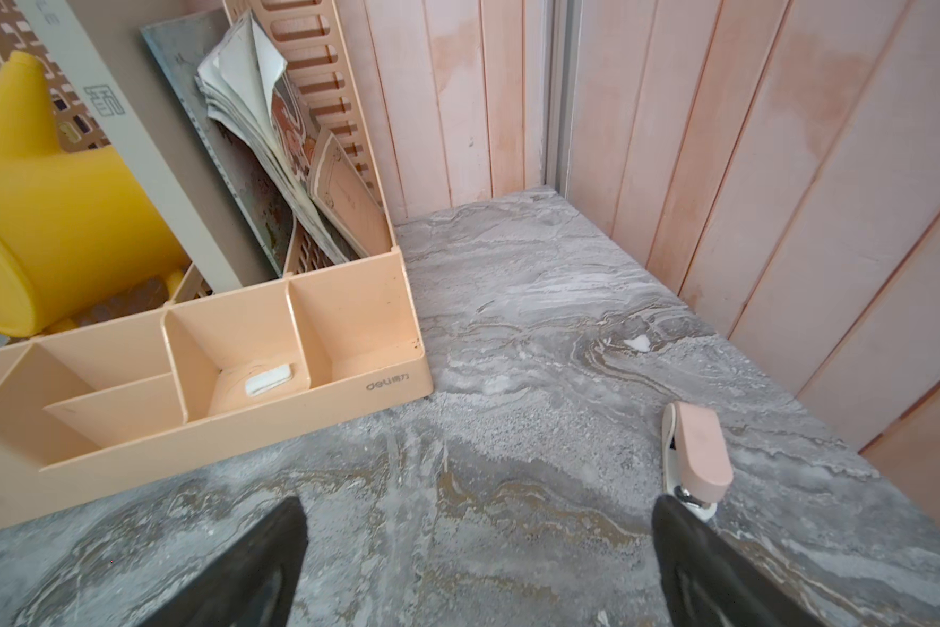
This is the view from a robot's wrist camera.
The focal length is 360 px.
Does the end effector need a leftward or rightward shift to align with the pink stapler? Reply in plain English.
Easy: right.
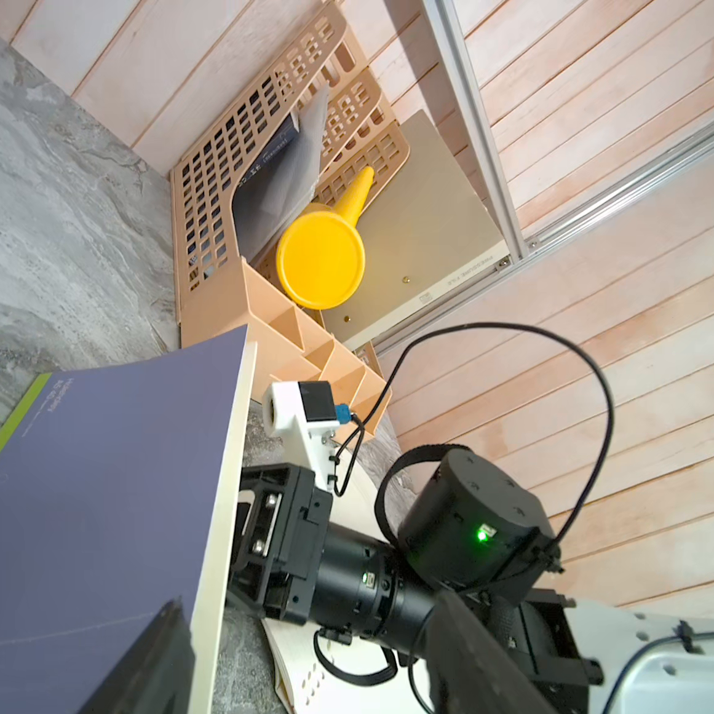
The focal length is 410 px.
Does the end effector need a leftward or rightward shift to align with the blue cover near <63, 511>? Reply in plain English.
Easy: left.
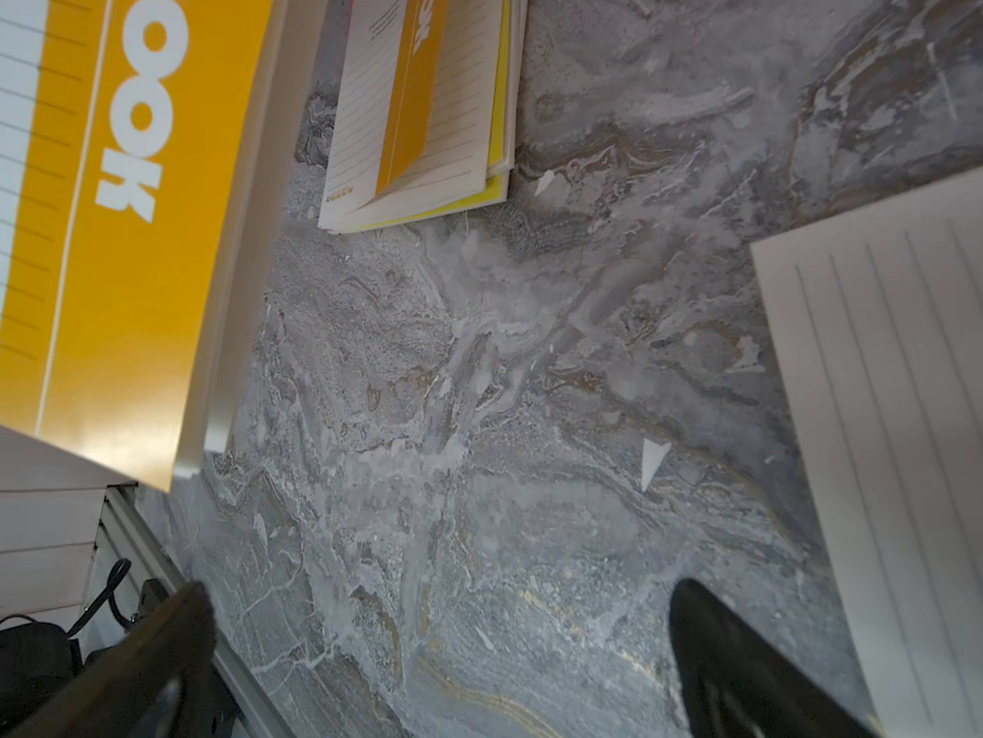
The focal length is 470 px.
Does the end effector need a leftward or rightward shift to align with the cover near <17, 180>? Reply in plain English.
Easy: left.
